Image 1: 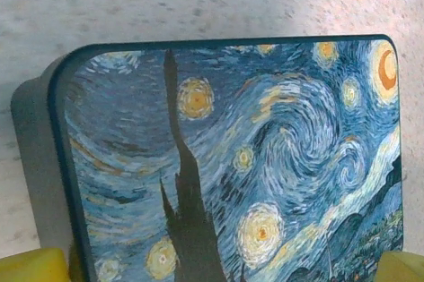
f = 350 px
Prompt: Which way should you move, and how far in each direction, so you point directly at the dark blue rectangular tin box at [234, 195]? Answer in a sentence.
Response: To center the dark blue rectangular tin box at [234, 195] on the tool axis, the gripper moves 0.4 cm to the right and 0.5 cm up.

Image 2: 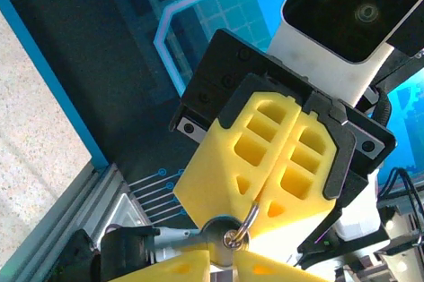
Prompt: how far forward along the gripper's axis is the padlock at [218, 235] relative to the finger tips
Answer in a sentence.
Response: In the pointing direction, the distance still to close between the jaws and the padlock at [218, 235] is 1.2 cm.

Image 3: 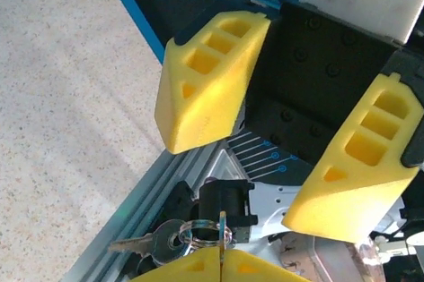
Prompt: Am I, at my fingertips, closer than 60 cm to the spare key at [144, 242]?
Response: Yes

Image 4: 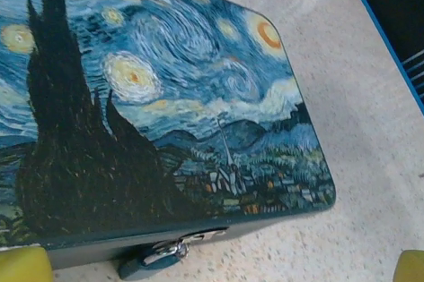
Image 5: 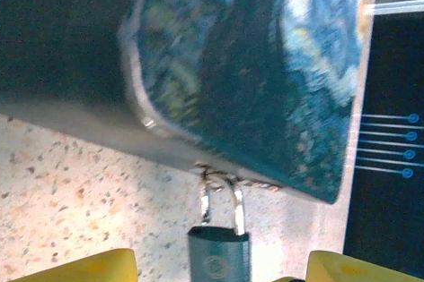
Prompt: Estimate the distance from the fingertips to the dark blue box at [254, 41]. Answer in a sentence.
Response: From the end effector fingertips to the dark blue box at [254, 41] it is 6.0 cm.

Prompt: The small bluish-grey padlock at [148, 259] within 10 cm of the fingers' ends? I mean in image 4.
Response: Yes

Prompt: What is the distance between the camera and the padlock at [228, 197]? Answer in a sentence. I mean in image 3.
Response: The picture puts the padlock at [228, 197] at a depth of 44.9 cm.

